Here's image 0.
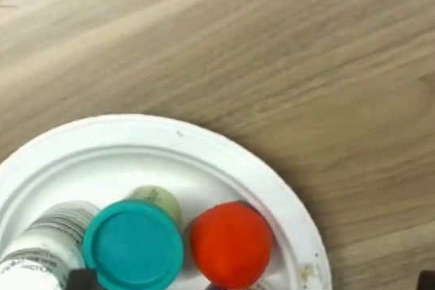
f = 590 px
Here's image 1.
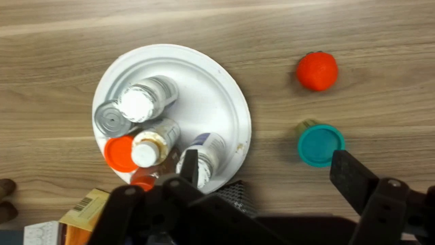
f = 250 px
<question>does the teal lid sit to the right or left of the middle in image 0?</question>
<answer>left</answer>
